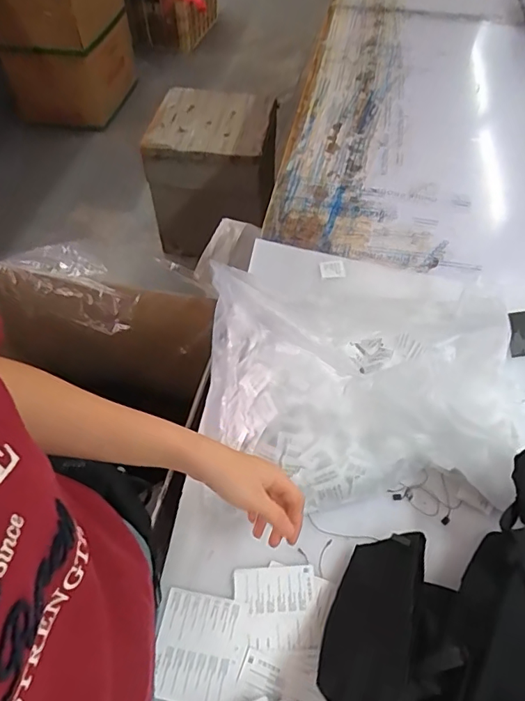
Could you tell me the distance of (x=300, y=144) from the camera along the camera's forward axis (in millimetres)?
1083

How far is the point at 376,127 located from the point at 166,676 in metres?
1.126

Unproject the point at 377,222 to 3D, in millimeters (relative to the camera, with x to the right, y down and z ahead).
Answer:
(216, -241, 921)

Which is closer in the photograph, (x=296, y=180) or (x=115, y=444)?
(x=115, y=444)

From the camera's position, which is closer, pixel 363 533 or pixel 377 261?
pixel 363 533

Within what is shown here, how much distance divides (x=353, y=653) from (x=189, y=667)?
0.550 feet

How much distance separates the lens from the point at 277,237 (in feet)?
2.891

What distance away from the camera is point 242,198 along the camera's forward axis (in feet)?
5.199

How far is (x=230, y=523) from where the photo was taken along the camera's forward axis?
580 mm

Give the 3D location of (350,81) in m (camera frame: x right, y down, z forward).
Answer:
(0.226, -0.688, 1.251)

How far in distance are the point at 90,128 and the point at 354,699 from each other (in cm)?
271.0

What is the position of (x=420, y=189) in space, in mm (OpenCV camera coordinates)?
(313, -318, 968)

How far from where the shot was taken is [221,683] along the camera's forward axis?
0.487 metres

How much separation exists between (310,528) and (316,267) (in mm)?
434

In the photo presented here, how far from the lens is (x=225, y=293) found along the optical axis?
717 millimetres

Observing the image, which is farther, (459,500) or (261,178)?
(261,178)

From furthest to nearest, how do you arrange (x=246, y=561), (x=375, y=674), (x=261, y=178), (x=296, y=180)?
(x=261, y=178), (x=296, y=180), (x=246, y=561), (x=375, y=674)

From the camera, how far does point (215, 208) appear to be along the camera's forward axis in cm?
162.5

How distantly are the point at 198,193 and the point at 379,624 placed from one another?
1.423 metres

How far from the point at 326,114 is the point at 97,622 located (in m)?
1.132

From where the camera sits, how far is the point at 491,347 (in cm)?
65.5

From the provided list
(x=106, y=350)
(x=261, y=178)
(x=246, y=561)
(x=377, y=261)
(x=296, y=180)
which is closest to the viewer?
(x=246, y=561)

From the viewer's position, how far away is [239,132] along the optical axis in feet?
5.265
